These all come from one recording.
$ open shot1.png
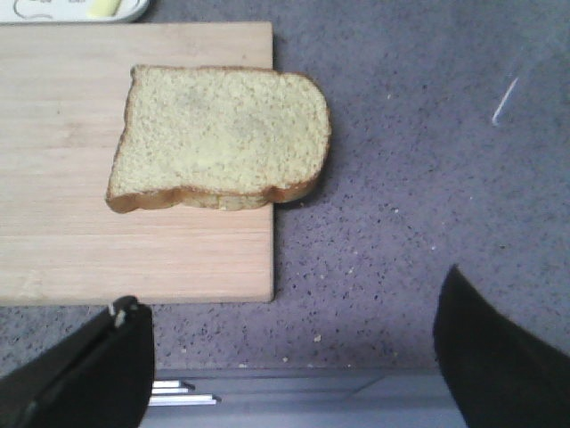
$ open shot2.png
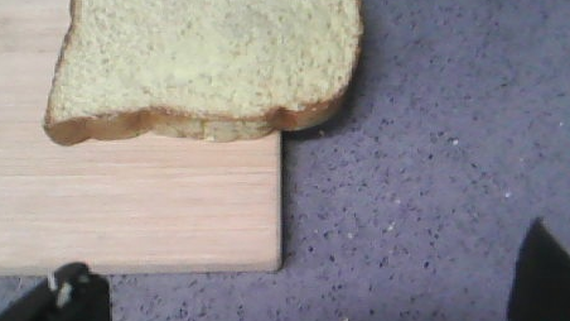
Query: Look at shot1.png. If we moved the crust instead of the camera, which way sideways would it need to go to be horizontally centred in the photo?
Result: Right
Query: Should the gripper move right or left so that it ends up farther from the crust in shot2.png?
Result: Right
